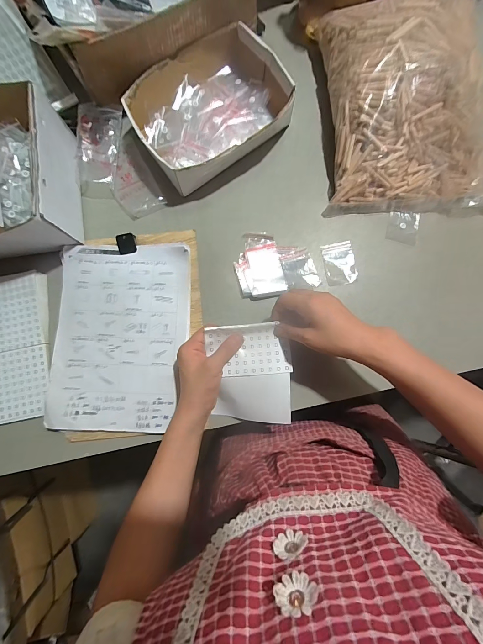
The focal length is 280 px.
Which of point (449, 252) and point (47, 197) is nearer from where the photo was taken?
point (47, 197)

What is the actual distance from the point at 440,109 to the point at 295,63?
27.4 cm

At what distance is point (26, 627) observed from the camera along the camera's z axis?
2.500 ft

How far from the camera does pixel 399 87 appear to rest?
0.413 meters

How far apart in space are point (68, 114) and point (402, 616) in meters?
0.711

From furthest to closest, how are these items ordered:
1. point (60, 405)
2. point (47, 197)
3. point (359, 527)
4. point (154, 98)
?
point (154, 98), point (60, 405), point (47, 197), point (359, 527)

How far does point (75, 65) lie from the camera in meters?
0.420

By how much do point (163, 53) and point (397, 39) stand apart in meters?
0.353

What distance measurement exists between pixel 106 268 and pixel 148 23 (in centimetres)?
35.3

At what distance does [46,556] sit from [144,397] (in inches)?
33.79

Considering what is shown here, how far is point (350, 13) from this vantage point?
0.446 meters

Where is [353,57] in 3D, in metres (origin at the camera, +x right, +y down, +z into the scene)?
(0.172, -0.407, 0.433)

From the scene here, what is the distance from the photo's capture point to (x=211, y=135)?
47.8cm

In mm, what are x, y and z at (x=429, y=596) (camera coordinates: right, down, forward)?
(105, 154, 158)

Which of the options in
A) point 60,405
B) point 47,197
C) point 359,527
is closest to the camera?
point 359,527

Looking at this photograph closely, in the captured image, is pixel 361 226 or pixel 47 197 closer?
pixel 47 197

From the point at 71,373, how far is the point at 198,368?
0.705 ft

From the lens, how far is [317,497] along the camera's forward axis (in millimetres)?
243

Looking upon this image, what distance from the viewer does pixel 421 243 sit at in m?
0.471

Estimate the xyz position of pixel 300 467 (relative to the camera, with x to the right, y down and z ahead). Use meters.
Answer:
(0.067, 0.166, 0.321)

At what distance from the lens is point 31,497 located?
86.8cm

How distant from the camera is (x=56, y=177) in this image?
1.349 feet

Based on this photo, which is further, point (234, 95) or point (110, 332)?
point (234, 95)
